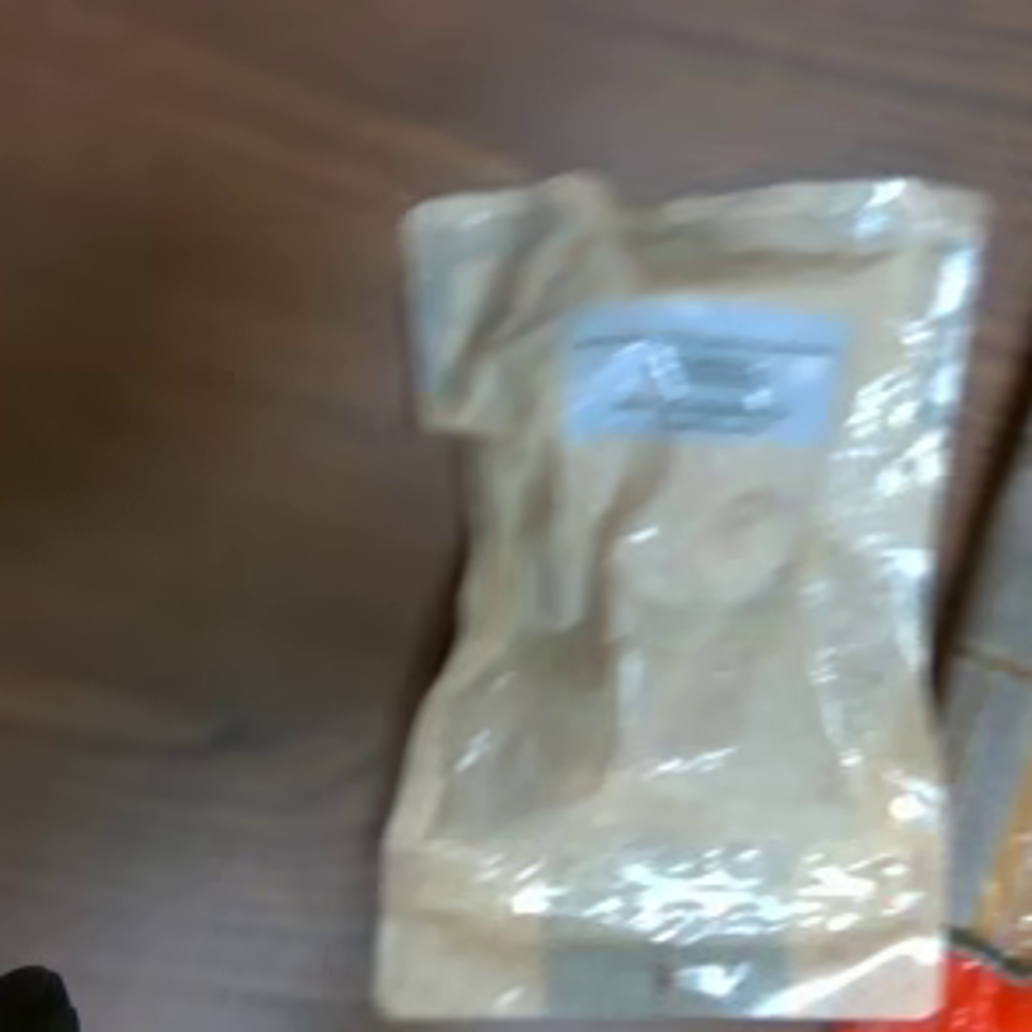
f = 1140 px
Question: Quick check: width of the pale blue label at pixel (694, 369)? Tell me briefly.
Answer: Somewhere near 0.033 metres.

Question: Estimate how far from the lens the pale blue label at pixel (694, 369) is. Tell me briefly.
Answer: Roughly 0.279 metres.

